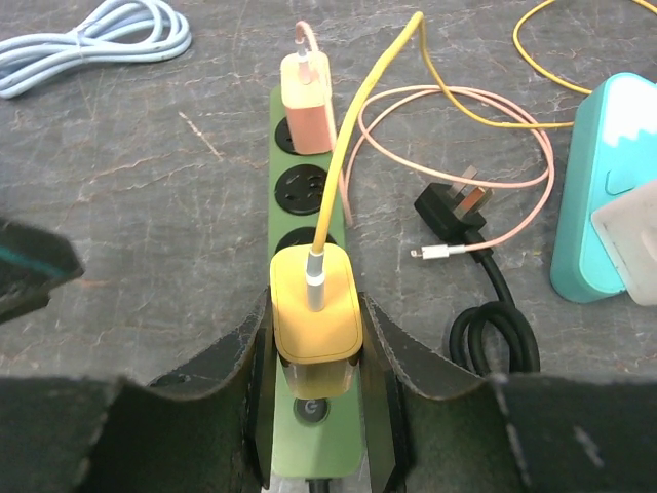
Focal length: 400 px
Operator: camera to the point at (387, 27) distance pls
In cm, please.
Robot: 34.5 cm
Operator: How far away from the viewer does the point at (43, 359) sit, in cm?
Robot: 24.9 cm
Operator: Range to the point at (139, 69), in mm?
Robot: 355 mm
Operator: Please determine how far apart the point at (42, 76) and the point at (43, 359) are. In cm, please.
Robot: 24.5 cm
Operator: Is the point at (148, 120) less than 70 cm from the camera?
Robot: yes
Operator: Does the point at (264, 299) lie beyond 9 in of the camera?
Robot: no
